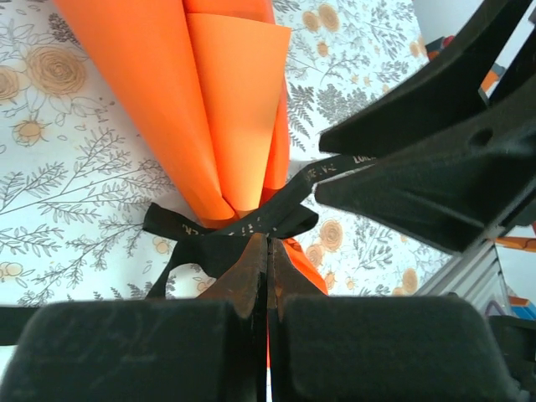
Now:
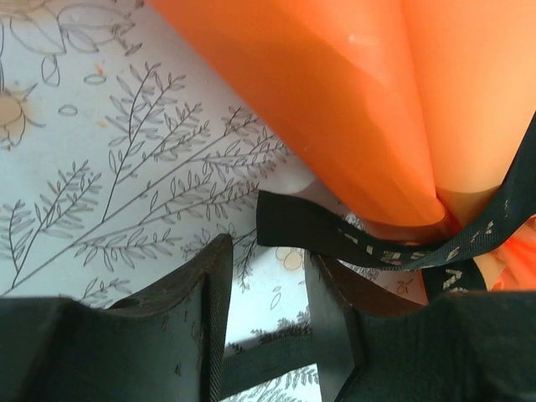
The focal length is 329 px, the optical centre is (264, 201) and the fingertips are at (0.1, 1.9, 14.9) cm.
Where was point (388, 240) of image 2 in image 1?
[209, 228]
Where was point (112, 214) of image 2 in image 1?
[67, 192]
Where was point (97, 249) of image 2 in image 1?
[52, 208]
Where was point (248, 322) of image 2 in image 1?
[127, 277]
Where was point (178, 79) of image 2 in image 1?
[121, 138]
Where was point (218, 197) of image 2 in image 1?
[127, 199]
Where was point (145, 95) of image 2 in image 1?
[102, 141]
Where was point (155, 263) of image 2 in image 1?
[81, 225]
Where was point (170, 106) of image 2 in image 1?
[113, 149]
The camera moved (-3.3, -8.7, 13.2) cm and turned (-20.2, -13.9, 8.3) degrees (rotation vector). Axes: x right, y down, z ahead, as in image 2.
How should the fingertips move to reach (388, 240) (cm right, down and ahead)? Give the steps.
In image 1: (209, 228)
Lens distortion: small
Without the rotation = (209, 228) rotated by (20.2, 13.9, -8.3) degrees = (285, 112)
Parallax in y = 112 − 240 = -128 px
Pixels from centre = 112 − 201 = -89 px
Depth = (focal length × move down − pixels from centre × move ahead) ÷ parallax = (329 × (-8.7) − (-89) × 13.2) ÷ (-128) = (-2862.3 − (-1174.8)) ÷ (-128) = -1687.5 ÷ (-128) = 13.2 cm
Right of the camera = (x − centre x) × depth ÷ focal length = (388 − 264) × 13.2 ÷ 329 = 5.0 cm
Down from the camera = (y − centre y) × depth ÷ focal length = (240 − 201) × 13.2 ÷ 329 = 1.6 cm
From the fingertips = (right, down, depth) − fingertips = (5.0, 1.6, 13.2) − (0.1, 1.9, 14.9) = (4.9, -0.3, -1.7) cm
Between the fingers? maybe
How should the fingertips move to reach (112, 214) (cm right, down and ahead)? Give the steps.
In image 1: (67, 192)
Lens distortion: small
Without the rotation = (67, 192) rotated by (20.2, 13.9, -8.3) degrees = (148, 100)
Parallax in y = 100 − 214 = -114 px
Pixels from centre = 100 − 201 = -101 px
Depth = (focal length × move down − pixels from centre × move ahead) ÷ parallax = (329 × (-8.7) − (-101) × 13.2) ÷ (-114) = (-2862.3 − (-1333.2)) ÷ (-114) = -1529.1 ÷ (-114) = 13.4 cm
Right of the camera = (x − centre x) × depth ÷ focal length = (112 − 264) × 13.4 ÷ 329 = -6.2 cm
Down from the camera = (y − centre y) × depth ÷ focal length = (214 − 201) × 13.4 ÷ 329 = 0.5 cm
From the fingertips = (right, down, depth) − fingertips = (-6.2, 0.5, 13.4) − (0.1, 1.9, 14.9) = (-6.3, -1.4, -1.5) cm
Between the fingers? no
